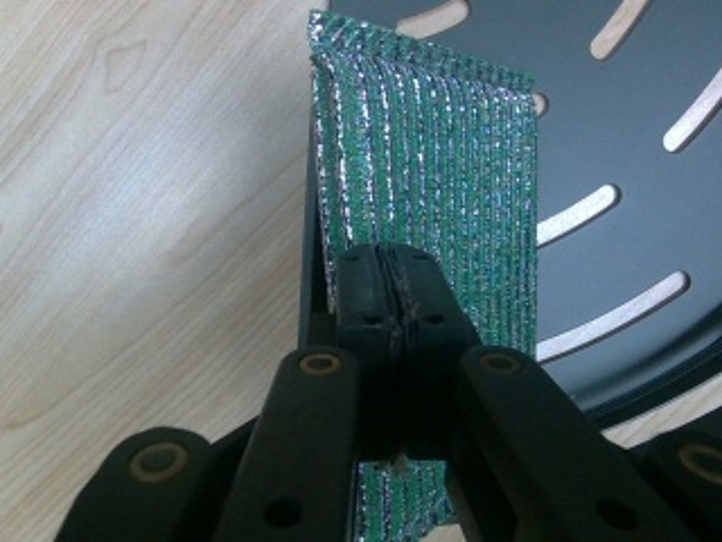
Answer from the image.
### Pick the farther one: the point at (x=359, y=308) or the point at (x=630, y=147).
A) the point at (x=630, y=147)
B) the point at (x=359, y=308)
A)

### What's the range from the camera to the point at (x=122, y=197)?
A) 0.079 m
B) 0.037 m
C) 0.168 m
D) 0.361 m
C)

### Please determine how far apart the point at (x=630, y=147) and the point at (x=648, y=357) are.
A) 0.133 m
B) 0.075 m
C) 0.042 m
B)

